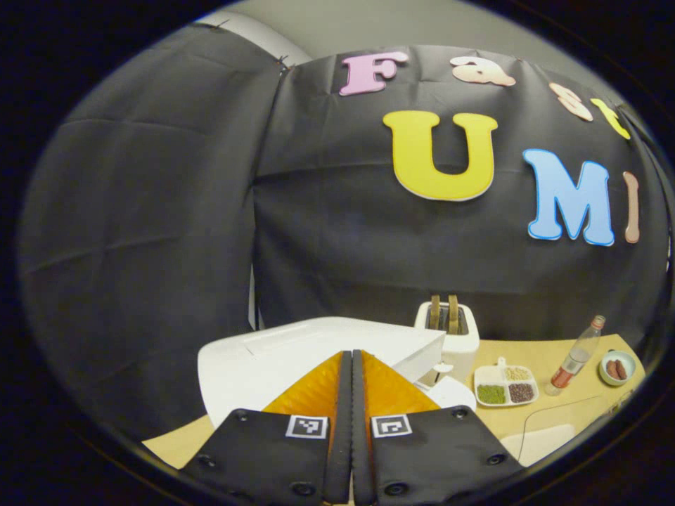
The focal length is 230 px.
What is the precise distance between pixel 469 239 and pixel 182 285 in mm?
895

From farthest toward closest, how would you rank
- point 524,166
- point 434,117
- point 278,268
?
point 278,268
point 434,117
point 524,166

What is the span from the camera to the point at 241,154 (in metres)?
0.759

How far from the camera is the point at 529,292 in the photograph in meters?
0.485

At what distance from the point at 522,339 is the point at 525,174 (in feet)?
1.990

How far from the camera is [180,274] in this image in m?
0.588

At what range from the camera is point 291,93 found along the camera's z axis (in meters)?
0.773

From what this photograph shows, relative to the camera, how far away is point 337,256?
2.436ft

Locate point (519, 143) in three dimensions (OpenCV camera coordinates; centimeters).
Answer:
(54.8, -39.3, 43.2)

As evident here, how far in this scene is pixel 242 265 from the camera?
830 millimetres

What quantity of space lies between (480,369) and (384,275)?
0.433 meters

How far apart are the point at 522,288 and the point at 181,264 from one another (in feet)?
3.482

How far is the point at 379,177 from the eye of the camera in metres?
0.643

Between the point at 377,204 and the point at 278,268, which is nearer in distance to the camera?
the point at 377,204

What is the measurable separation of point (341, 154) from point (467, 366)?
2.488ft

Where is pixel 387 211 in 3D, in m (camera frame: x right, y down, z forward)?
(0.149, -0.141, 0.651)

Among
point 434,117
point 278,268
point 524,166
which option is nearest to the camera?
point 524,166

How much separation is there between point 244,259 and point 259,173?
0.406m

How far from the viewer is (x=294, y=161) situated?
77.1cm

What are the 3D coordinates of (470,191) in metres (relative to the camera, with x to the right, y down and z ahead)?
(0.371, -0.201, 0.533)

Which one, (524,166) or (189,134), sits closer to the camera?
(524,166)

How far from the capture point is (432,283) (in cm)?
62.9
